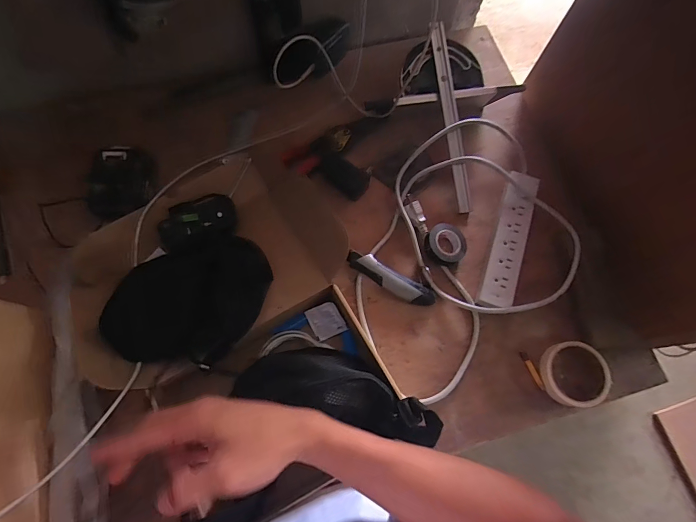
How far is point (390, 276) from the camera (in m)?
0.57
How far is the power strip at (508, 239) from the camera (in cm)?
59.4
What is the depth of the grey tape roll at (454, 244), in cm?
58.7
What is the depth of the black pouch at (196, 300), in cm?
47.6
